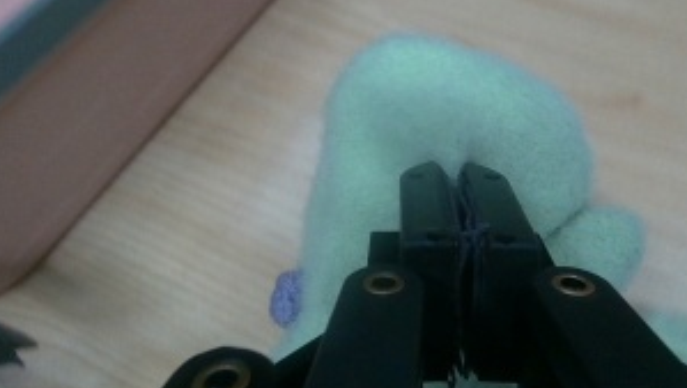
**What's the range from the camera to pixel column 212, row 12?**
roughly 24.2 centimetres

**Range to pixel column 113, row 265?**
roughly 22.2 centimetres

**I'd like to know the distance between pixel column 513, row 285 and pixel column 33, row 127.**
roughly 18.2 centimetres

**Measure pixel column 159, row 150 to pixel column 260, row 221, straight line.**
roughly 6.5 centimetres

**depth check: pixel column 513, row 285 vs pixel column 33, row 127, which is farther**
pixel column 33, row 127

